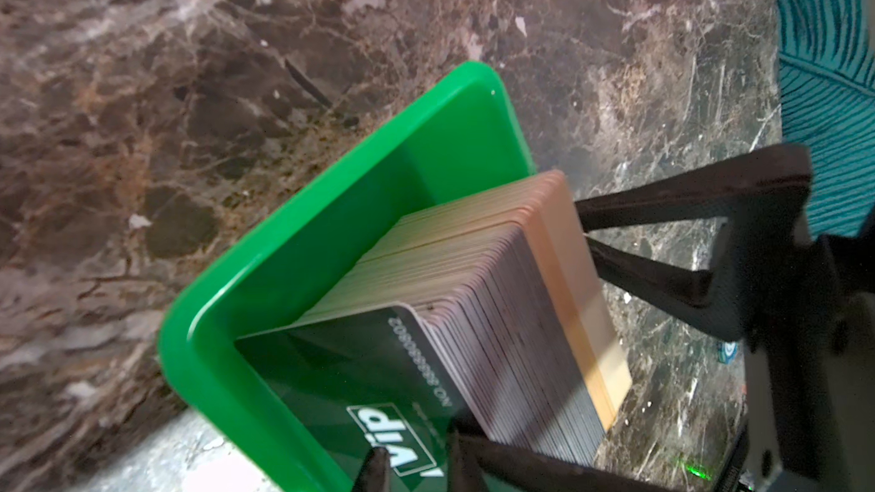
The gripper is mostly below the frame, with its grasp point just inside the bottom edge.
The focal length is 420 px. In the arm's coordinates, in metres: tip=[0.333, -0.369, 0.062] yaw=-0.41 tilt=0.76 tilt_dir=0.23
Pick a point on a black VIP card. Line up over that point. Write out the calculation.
Black VIP card: at (346, 378)
Going straight down, the gripper lands at: (370, 438)
Error right in the image ~ -0.007 m
Error up in the image ~ 0.016 m
Image right, in the arm's axes = (cos(yaw), sin(yaw)) = (cos(-0.41), sin(-0.41)) = (0.917, -0.399)
Image up, in the arm's axes = (-sin(yaw), cos(yaw)) = (0.399, 0.917)
Move = error right * image right + error up * image up = -0.007 * (0.917, -0.399) + 0.016 * (0.399, 0.917) = (0.000, 0.017) m
Target = tip + move = (0.333, -0.369) + (0.000, 0.017) = (0.333, -0.352) m
Distance to move = sqrt(0.000**2 + 0.017**2) = 0.017 m
Lined up to begin with (within 0.02 m)? 0.017 < 0.02, so yes
